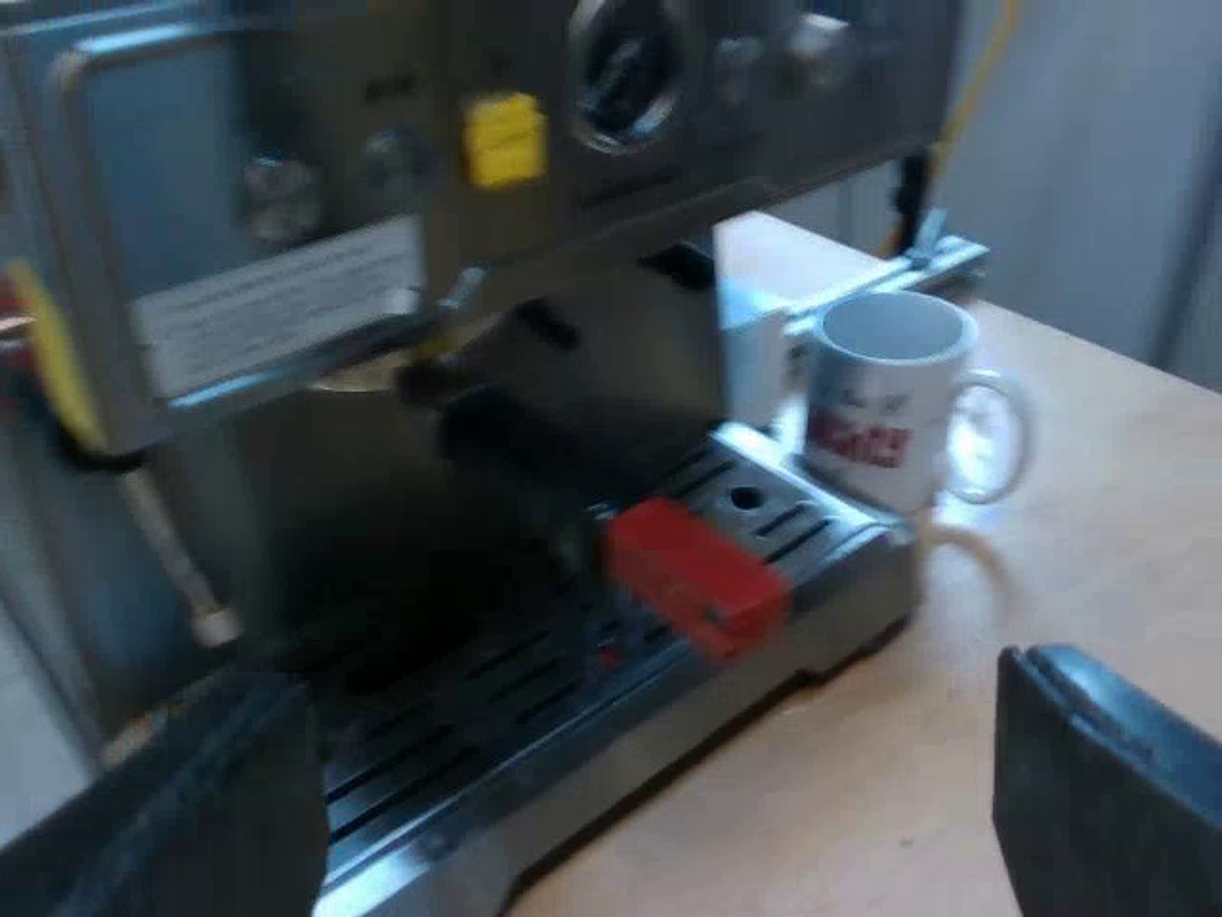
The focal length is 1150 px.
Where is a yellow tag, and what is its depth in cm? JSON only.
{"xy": [505, 138], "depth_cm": 29.9}
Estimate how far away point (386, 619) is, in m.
0.469
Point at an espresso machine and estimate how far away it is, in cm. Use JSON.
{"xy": [440, 230], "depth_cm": 29.9}
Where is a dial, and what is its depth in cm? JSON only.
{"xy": [621, 77], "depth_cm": 32.2}
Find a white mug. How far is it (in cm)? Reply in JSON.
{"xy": [886, 392], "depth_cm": 56.3}
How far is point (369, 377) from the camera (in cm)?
34.0
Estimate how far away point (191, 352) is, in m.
0.265
